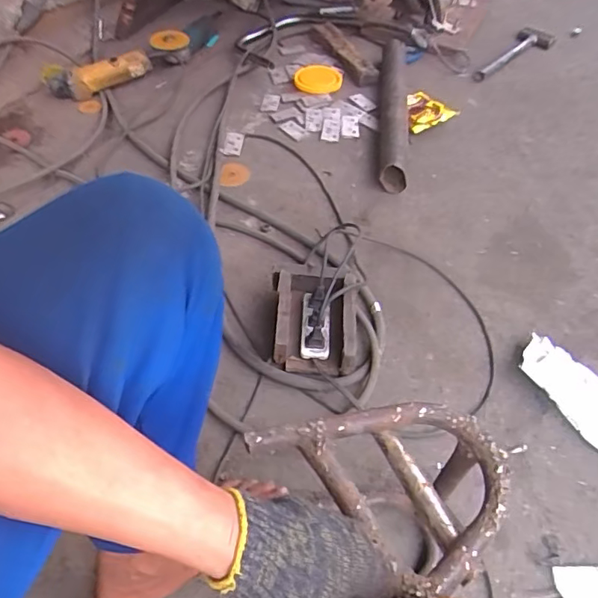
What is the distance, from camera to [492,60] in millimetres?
1184

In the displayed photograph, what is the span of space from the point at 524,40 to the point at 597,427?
94.7 centimetres

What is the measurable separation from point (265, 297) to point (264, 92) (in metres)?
0.600

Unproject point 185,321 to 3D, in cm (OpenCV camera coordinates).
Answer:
(-7.9, 1.5, 35.6)

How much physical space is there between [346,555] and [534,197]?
840 mm

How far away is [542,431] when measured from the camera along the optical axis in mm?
705

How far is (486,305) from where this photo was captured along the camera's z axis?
2.711ft

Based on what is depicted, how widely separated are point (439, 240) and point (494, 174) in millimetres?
212

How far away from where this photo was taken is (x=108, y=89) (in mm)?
1273

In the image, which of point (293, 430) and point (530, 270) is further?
point (530, 270)

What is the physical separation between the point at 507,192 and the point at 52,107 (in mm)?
1083

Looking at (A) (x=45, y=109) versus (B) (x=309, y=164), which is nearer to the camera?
(B) (x=309, y=164)

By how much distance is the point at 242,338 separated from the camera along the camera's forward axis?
787 mm

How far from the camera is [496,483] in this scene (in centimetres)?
41.1

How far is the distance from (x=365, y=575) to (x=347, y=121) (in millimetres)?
971

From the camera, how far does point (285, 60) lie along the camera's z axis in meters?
1.316

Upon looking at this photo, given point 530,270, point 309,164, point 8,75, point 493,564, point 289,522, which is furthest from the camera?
point 8,75

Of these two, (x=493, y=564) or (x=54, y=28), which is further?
(x=54, y=28)

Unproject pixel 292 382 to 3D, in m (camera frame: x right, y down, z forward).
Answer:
(-0.009, 0.123, 0.751)

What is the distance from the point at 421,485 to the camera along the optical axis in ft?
1.414

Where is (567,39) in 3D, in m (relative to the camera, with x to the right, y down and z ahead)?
(0.644, -0.621, 1.222)

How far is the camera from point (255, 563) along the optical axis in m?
0.305

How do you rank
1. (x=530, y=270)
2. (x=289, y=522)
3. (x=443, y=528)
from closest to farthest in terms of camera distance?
(x=289, y=522) < (x=443, y=528) < (x=530, y=270)
